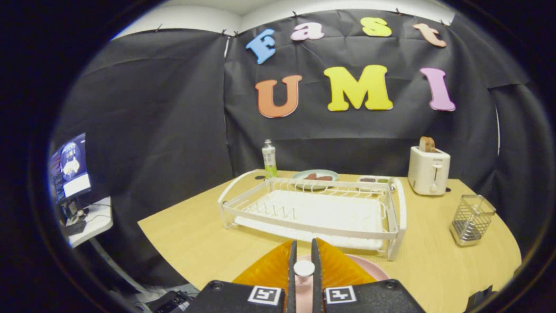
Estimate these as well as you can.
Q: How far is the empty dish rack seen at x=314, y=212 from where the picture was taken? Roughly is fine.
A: 41 centimeters
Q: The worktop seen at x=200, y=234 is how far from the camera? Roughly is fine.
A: 36 centimeters
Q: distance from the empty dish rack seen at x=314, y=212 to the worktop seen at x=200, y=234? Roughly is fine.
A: 31 centimeters
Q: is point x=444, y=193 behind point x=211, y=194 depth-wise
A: no
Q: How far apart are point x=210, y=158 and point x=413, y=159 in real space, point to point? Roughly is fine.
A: 108 centimeters
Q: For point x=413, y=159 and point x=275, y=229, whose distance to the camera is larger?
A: point x=413, y=159
